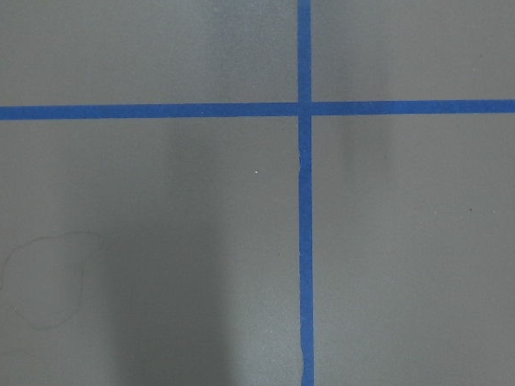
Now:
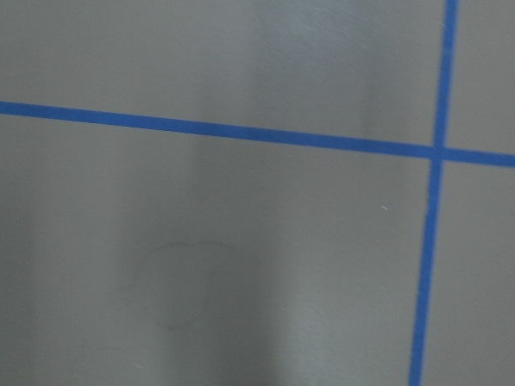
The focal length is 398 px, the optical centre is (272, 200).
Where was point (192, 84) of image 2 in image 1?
[38, 63]
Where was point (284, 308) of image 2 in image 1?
[166, 288]
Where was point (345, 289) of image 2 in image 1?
[227, 261]
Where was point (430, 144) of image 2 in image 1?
[296, 100]
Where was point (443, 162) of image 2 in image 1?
[312, 117]
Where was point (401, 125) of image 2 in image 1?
[263, 83]
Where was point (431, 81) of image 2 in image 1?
[288, 34]
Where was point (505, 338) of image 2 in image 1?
[394, 289]
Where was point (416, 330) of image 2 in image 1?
[303, 293]
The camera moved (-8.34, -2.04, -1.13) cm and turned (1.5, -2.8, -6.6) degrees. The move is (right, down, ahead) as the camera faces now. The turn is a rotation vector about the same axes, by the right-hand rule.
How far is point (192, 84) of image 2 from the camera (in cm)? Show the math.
Same point in image 1: (38, 63)
Lens distortion: small
Without the rotation = (38, 63) rotated by (-1.5, 2.8, 6.6) degrees = (81, 54)
Parallax in x = 81 − 192 = -111 px
Pixels from centre = 81 − 272 = -191 px
Depth = (focal length × move right − pixels from centre × move ahead) / parallax = (398 × (-8.34) − (-191) × (-1.13)) / (-111) = (-3319.32 − 215.83) / (-111) = -3535.15 / (-111) = 31.8 cm
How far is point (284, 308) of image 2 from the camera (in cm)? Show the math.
Same point in image 1: (166, 288)
Lens distortion: small
Without the rotation = (166, 288) rotated by (-1.5, 2.8, 6.6) degrees = (176, 286)
Parallax in x = 176 − 284 = -108 px
Pixels from centre = 176 − 272 = -96 px
Depth = (focal length × move right − pixels from centre × move ahead) / parallax = (398 × (-8.34) − (-96) × (-1.13)) / (-108) = (-3319.32 − 108.48) / (-108) = -3427.8 / (-108) = 31.7 cm
